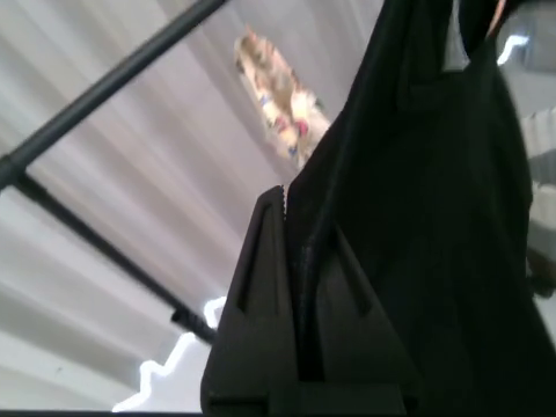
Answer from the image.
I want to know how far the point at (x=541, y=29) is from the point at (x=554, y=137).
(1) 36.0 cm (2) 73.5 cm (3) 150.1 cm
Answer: 2
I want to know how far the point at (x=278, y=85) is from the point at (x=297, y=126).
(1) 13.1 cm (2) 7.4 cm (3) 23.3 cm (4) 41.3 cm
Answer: 2
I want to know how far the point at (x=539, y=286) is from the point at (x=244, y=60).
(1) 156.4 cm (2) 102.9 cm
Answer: 2
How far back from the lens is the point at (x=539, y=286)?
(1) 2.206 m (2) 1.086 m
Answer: 2
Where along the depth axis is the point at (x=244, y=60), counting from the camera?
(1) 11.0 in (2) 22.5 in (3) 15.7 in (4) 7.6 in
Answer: 2
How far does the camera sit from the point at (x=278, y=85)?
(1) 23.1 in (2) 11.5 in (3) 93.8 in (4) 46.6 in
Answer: 1
